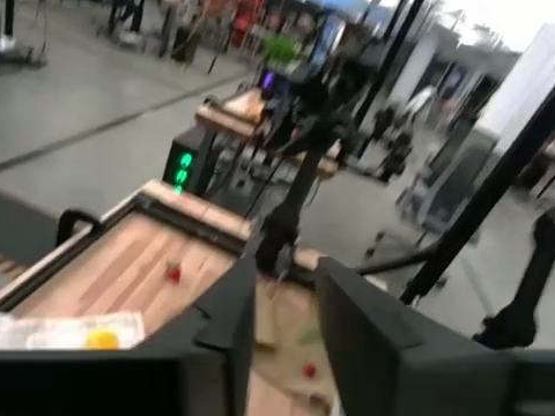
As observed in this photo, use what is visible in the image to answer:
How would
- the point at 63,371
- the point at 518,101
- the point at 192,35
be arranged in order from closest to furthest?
the point at 63,371 → the point at 518,101 → the point at 192,35

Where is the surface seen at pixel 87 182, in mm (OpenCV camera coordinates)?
(-1280, -175, 2448)

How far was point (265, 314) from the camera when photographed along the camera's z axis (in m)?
0.80

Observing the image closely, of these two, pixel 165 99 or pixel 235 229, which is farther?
pixel 165 99

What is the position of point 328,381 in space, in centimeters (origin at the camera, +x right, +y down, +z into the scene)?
(9.8, 33.3, 71.7)

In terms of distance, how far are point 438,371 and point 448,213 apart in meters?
3.17

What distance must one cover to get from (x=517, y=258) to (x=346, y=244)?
240.5 centimetres

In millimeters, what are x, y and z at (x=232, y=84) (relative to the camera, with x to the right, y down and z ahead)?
(-656, -1796, 5449)

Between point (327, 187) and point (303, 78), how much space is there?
3488 mm

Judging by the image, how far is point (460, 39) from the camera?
417.2cm

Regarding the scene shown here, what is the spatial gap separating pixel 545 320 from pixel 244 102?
3120mm

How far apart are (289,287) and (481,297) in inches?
110.00

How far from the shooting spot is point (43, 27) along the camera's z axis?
480.5cm

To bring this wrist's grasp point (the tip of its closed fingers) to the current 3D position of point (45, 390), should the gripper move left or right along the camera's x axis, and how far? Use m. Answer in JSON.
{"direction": "left", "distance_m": 0.026}

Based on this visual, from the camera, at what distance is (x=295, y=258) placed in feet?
3.32

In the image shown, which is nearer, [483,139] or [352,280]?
[352,280]

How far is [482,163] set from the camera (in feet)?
10.13

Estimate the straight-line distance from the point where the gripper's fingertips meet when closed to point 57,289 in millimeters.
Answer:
696

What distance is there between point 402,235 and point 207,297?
3.78 meters

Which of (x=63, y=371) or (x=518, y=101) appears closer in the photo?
(x=63, y=371)

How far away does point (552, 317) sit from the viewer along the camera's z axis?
338.7 centimetres

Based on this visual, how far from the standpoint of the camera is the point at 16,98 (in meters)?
3.04

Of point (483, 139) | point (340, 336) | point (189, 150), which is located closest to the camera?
point (340, 336)

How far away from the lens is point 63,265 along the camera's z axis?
707mm

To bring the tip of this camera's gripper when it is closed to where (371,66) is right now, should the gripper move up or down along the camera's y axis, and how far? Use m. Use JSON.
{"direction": "up", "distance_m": 0.235}

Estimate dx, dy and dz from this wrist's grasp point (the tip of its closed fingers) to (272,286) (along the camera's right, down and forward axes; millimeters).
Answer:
(-18, 169, 801)

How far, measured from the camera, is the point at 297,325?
2.729ft
